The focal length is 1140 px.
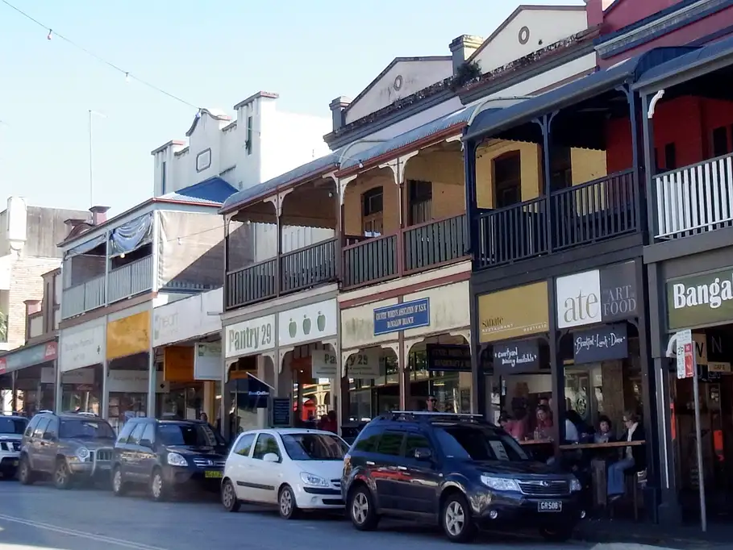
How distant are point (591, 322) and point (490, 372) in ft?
11.2

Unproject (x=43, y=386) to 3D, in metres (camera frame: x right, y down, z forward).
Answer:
(-12.89, 4.45, 45.56)

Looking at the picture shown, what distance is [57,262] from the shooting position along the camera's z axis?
5361cm

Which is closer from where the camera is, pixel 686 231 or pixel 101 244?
pixel 686 231

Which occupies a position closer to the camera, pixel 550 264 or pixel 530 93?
pixel 550 264

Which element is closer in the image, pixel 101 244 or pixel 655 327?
pixel 655 327

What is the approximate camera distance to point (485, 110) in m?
20.6

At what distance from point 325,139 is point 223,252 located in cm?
478

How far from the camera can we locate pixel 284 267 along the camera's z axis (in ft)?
87.0

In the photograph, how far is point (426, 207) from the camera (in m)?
25.9

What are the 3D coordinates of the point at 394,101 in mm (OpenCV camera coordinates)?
(666, -4103, 27020)

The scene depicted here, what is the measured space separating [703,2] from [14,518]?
543 inches

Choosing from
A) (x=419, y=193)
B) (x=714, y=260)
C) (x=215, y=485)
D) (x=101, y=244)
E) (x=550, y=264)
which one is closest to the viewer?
(x=714, y=260)

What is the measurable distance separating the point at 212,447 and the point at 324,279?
4.43m

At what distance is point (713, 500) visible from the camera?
19156mm

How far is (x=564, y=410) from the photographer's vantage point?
60.5 feet

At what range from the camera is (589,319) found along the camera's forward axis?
702 inches

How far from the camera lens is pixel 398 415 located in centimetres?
1703

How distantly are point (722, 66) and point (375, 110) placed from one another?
13259 mm

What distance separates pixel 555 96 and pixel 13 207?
4062cm

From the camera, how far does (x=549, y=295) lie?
18719 millimetres

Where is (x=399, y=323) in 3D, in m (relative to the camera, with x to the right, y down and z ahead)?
(0.64, 0.94, 22.11)

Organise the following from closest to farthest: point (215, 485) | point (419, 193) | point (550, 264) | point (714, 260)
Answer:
1. point (714, 260)
2. point (550, 264)
3. point (215, 485)
4. point (419, 193)
